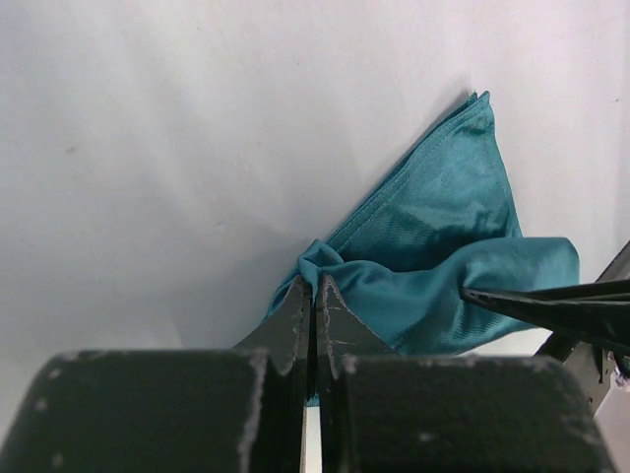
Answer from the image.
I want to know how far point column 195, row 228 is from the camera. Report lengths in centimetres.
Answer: 13
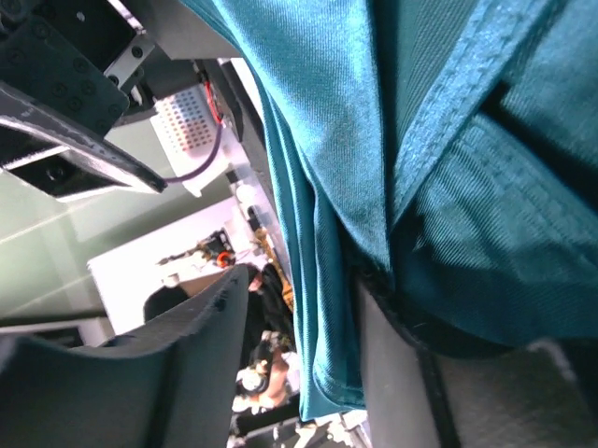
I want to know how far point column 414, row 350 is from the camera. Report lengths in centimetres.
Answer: 6
